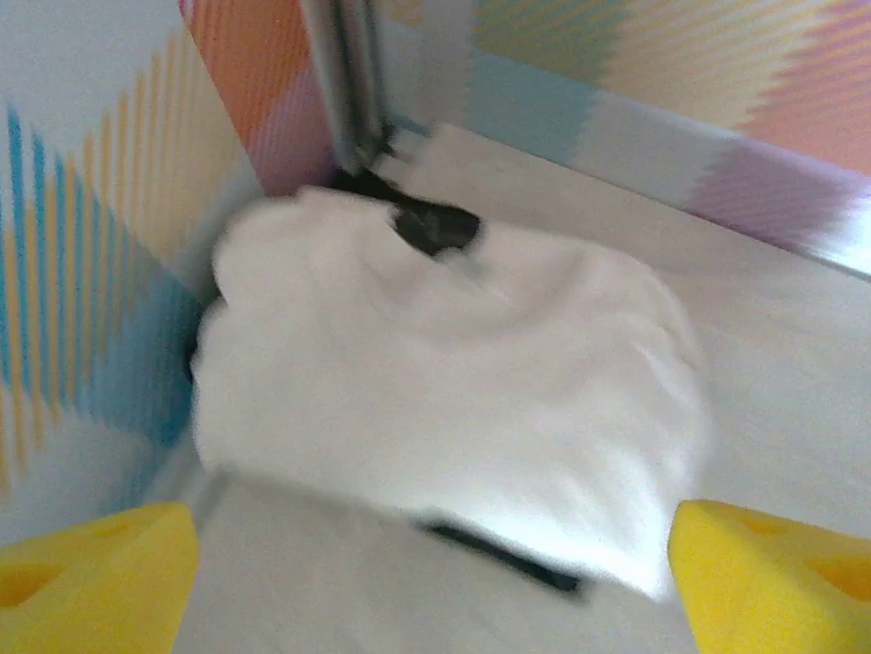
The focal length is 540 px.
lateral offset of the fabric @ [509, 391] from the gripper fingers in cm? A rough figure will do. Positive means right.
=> 4
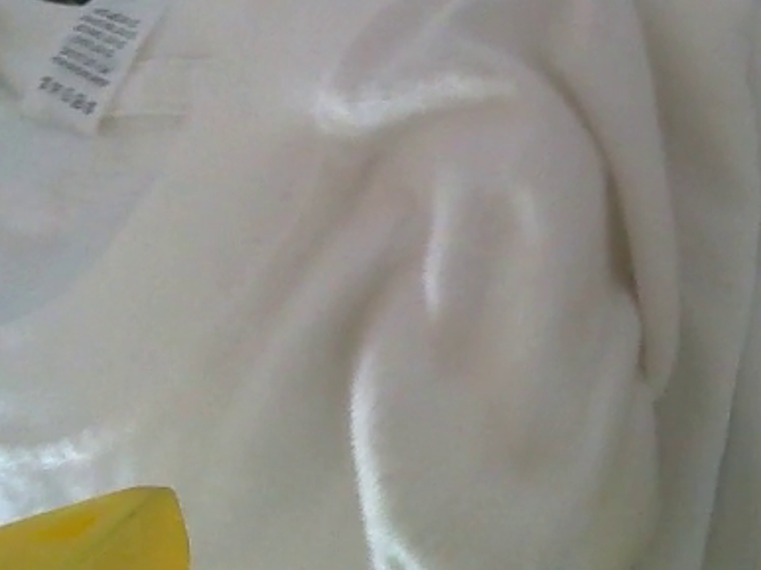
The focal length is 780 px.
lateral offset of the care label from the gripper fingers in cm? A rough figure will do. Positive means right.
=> -8
